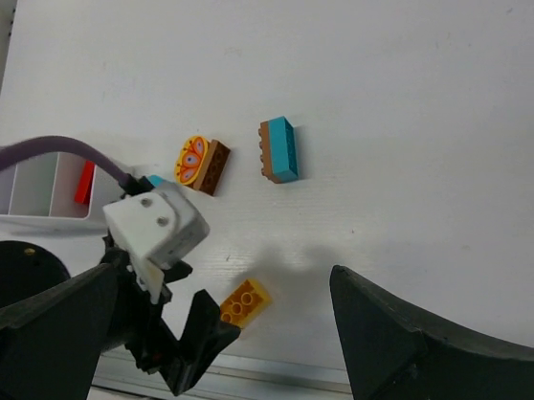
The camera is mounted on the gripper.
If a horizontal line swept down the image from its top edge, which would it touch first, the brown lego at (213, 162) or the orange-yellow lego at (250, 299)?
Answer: the brown lego
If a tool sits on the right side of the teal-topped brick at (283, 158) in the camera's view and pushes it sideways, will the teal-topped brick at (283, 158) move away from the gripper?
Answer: no
